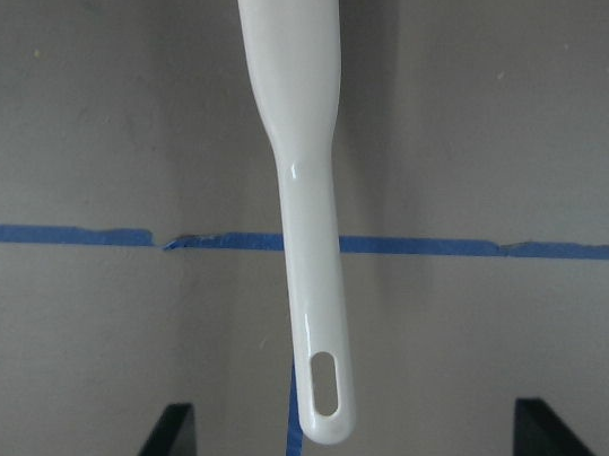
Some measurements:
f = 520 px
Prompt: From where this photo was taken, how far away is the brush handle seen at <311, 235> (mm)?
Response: 222

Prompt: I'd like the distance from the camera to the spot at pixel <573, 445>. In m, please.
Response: 0.118

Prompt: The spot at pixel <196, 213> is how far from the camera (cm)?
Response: 28.0

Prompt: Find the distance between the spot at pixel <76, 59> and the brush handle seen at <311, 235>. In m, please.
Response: 0.142

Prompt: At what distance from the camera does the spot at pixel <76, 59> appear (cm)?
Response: 25.0

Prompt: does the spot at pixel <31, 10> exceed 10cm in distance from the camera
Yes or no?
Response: yes

